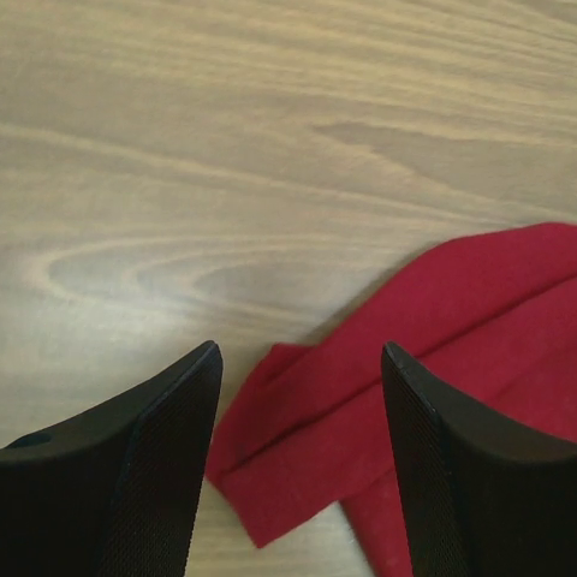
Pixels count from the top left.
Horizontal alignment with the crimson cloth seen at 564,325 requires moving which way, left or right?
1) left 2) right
2)

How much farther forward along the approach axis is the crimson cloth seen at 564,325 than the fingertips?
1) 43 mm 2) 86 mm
1)

